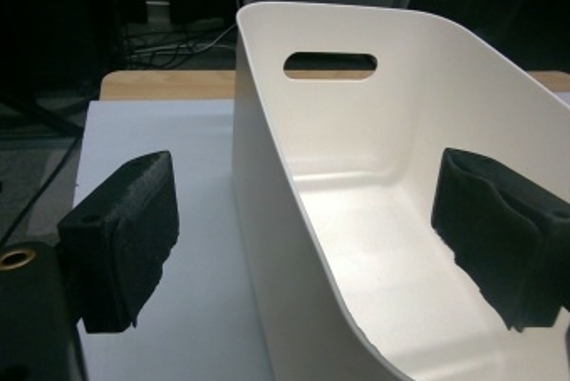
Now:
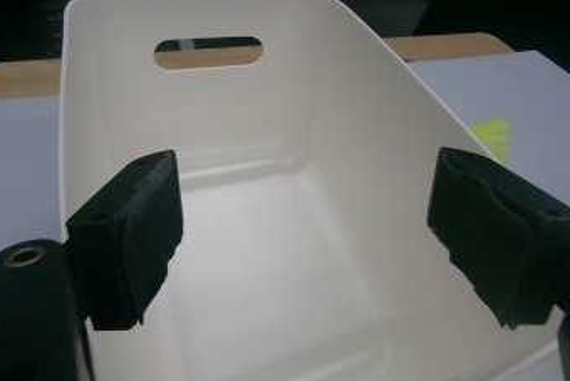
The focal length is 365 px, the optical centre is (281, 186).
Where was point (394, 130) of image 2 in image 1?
[517, 142]
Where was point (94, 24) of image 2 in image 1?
[249, 32]
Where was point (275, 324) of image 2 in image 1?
[385, 322]
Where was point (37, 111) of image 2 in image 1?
[155, 112]
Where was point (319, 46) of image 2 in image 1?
[431, 65]
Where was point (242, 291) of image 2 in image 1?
[350, 287]
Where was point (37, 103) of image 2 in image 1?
[155, 105]
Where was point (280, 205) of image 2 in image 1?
[379, 213]
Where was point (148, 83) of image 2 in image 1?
[274, 89]
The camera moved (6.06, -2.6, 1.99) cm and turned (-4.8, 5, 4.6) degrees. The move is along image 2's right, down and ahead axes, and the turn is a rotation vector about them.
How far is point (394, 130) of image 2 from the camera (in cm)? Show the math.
Same point in image 1: (517, 142)
Lens distortion: small
Without the rotation = (517, 142) rotated by (4.8, -5, -4.6) degrees = (472, 97)
Shift in x = 472 - 394 = 78 px
Pixels from centre = 472 - 281 = 191 px
Depth = (focal length × move right - pixels from centre × move ahead) / shift = (365 × 6.06 - 191 × 1.99) / 78 = (2211.9 - 380.09) / 78 = 1831.81 / 78 = 23.5 cm
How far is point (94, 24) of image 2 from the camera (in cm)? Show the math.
Same point in image 1: (249, 32)
Lens distortion: small
Without the rotation = (249, 32) rotated by (4.8, -5, -4.6) degrees = (200, -3)
Shift in x = 200 - 94 = 106 px
Pixels from centre = 200 - 281 = -81 px
Depth = (focal length × move right - pixels from centre × move ahead) / shift = (365 × 6.06 - (-81) × 1.99) / 106 = (2211.9 - (-161.19)) / 106 = 2373.09 / 106 = 22.4 cm
